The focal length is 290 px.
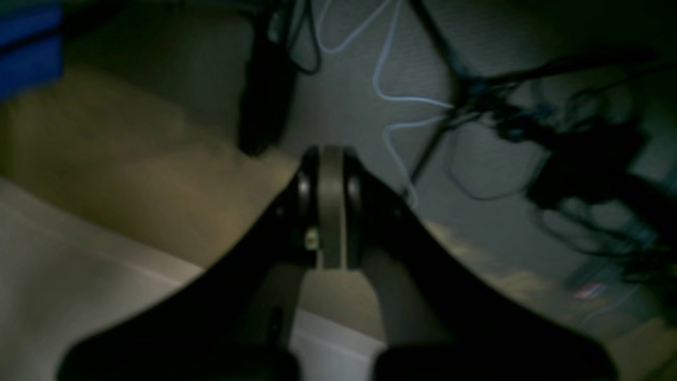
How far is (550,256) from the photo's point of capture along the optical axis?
32.3 centimetres
